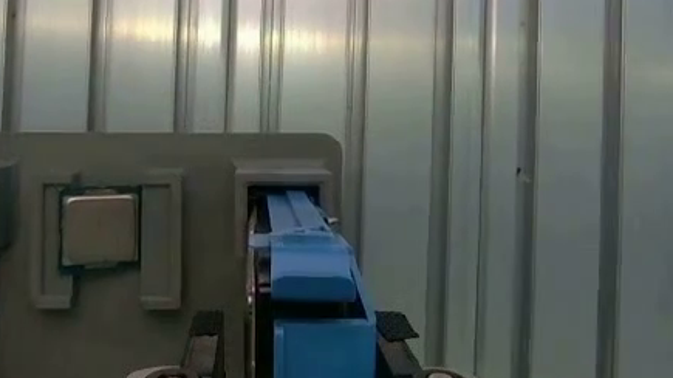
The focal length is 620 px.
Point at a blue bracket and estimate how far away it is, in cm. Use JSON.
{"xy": [322, 355], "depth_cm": 12.1}
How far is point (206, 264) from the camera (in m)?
0.272
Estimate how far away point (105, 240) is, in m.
0.264
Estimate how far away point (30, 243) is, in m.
0.270
